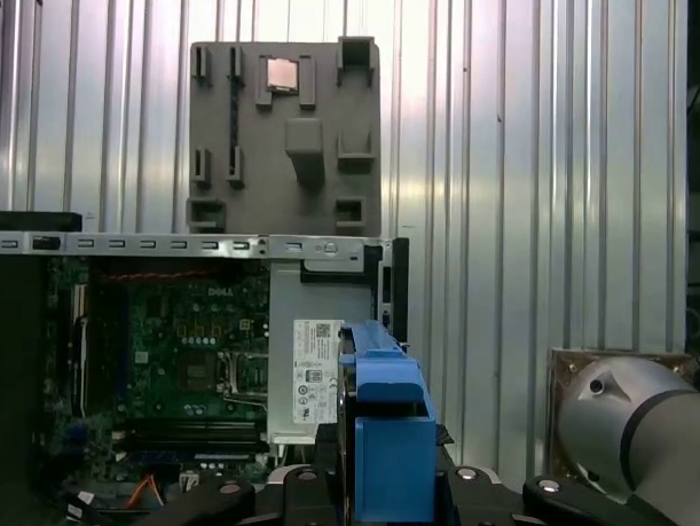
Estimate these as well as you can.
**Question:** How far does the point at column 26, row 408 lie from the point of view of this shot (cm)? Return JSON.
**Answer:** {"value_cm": 43.6}

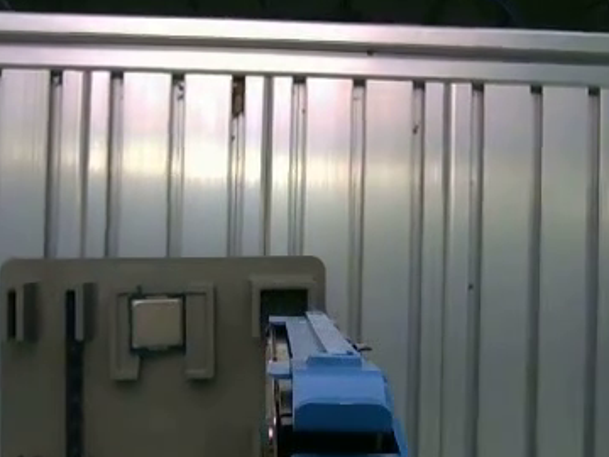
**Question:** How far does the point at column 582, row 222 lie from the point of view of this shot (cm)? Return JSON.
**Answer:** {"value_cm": 45.6}

